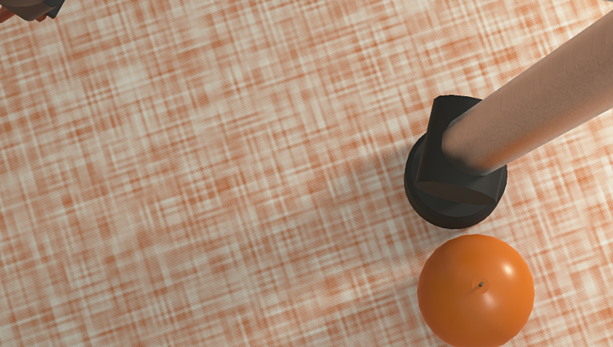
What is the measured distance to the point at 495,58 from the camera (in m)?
1.258

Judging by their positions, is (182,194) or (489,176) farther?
(182,194)

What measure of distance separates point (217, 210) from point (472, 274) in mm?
207

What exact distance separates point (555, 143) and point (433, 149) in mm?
163

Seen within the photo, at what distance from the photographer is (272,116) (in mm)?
1251

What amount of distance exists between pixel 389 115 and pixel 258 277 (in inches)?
6.22

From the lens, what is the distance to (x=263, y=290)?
1.225 meters

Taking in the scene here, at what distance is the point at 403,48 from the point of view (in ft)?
4.136

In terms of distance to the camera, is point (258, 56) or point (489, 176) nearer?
point (489, 176)

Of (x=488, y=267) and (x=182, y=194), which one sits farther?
(x=182, y=194)

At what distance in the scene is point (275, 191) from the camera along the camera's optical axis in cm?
124.0

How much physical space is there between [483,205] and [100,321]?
0.294 metres

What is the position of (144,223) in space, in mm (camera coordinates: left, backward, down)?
(121, -1236, 38)

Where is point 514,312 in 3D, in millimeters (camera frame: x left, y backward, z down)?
(-145, -1153, 97)

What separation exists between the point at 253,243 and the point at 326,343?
0.300 feet

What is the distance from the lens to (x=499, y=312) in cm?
114.7

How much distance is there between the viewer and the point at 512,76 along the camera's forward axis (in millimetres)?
1255

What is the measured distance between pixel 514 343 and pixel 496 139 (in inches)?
10.09

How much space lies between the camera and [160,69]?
1260mm

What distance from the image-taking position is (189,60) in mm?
1261

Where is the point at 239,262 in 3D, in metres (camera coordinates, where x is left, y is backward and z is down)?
(0.050, -1.229, 0.066)
